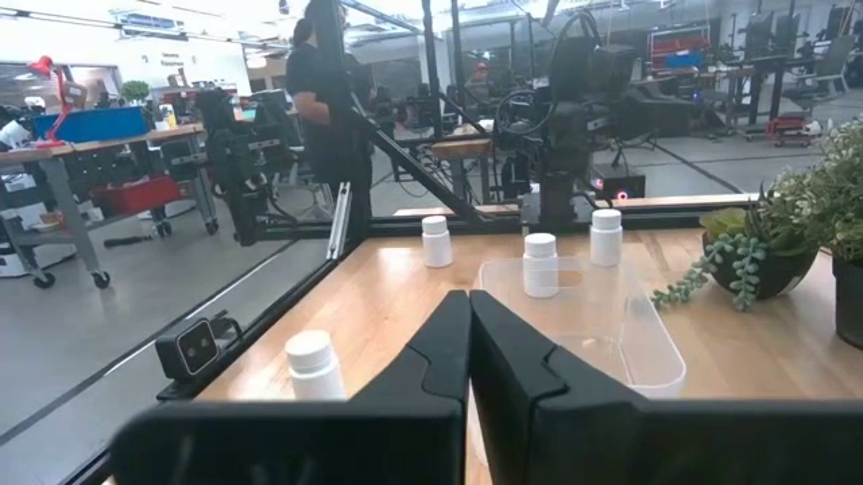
Q1. Viewing this photo upside down, on which side of the bottle at pixel (313, 359) does the potted plant at pixel (757, 260) appear: left or right?
A1. Left

Q2. Which side of the gripper, right or left, faces toward the potted plant at pixel (757, 260) in the camera image?
A2. Right

